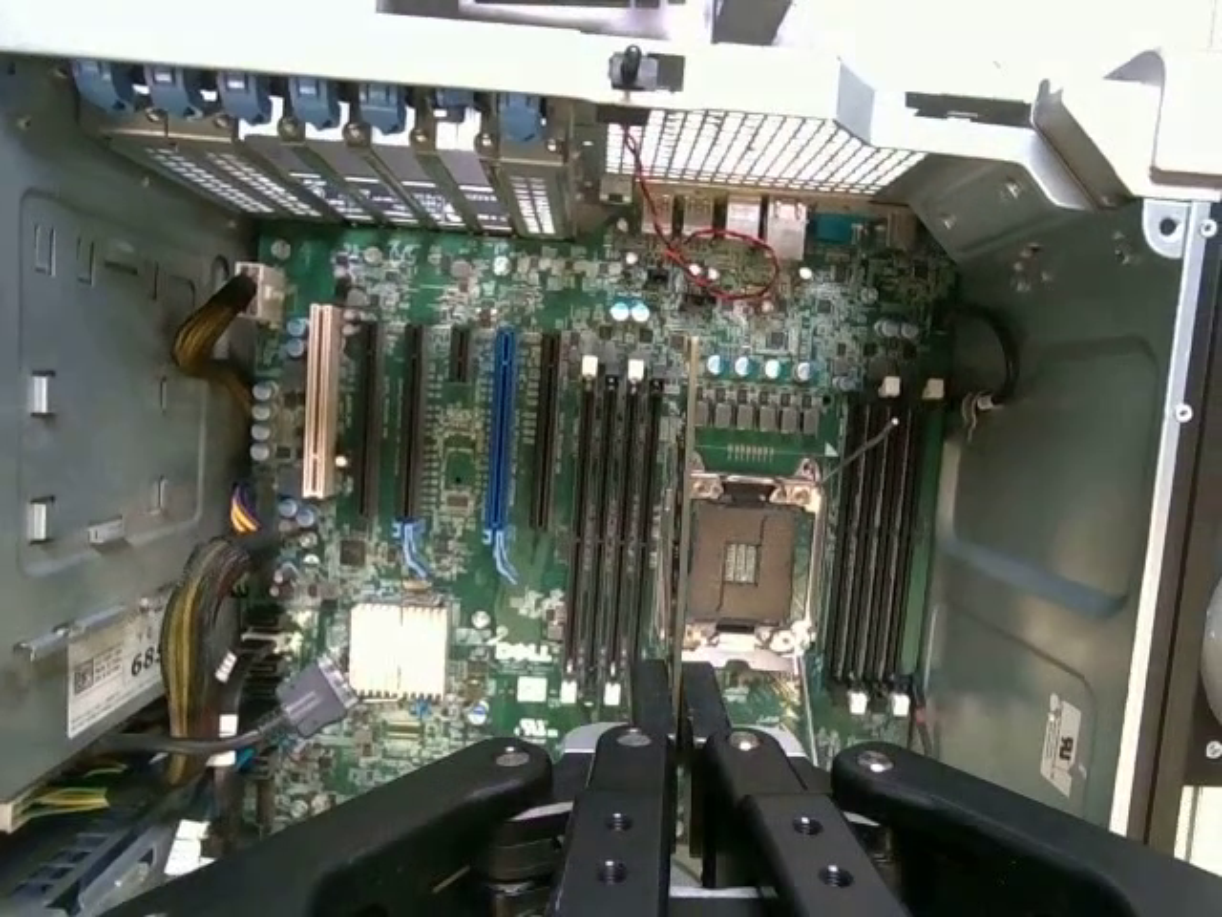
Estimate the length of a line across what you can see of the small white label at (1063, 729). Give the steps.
True size: about 3.3 cm
Opposite edges: (1056, 788), (1067, 697)
Size in the image = sqrt((1067 - 1056)^2 + (788 - 697)^2) = 92 px
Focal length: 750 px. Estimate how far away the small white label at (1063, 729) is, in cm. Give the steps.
Depth = focal length * true size / size in the image = 750 * 3.3 / 92 = 26.9 cm
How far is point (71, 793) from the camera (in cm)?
28.7
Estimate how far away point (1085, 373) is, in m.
0.257
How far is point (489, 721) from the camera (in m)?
0.360
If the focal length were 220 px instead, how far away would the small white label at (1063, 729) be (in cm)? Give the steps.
Depth = focal length * true size / size in the image = 220 * 3.3 / 92 = 7.9 cm
